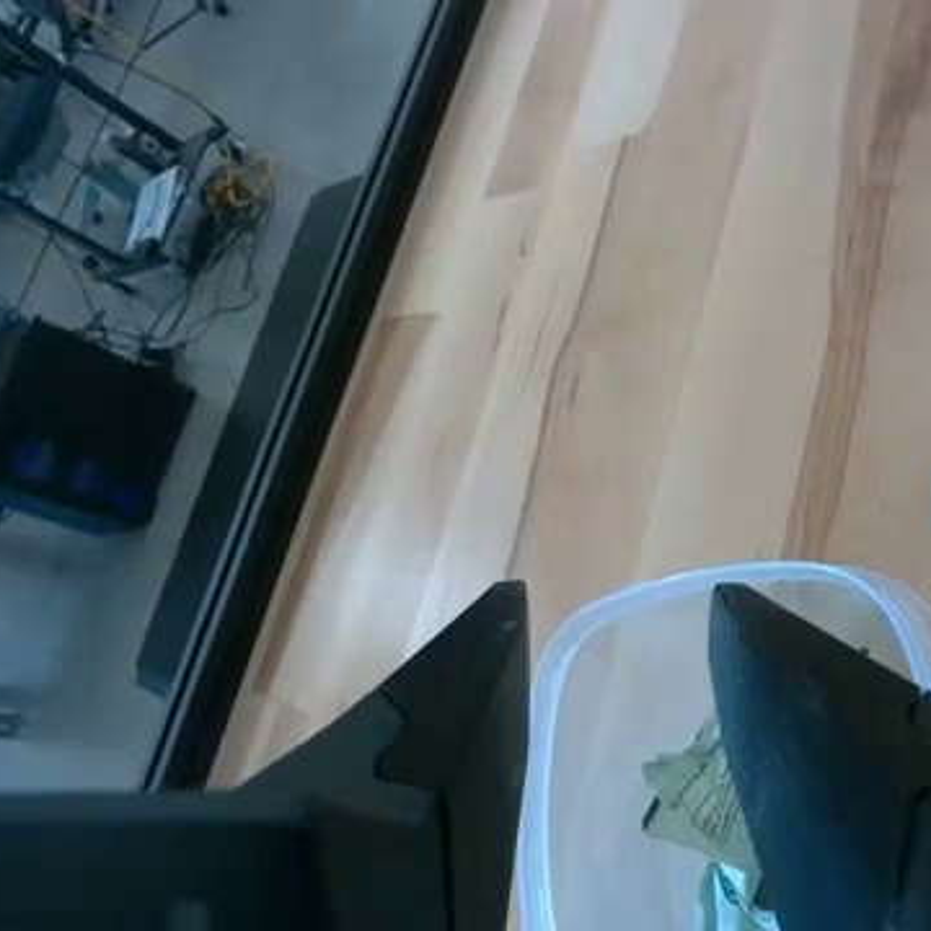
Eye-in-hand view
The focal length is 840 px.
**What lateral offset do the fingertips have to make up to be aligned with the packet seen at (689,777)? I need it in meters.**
0.018 meters right, approximately.

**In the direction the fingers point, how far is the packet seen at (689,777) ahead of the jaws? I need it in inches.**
I'd say 1.5 inches.

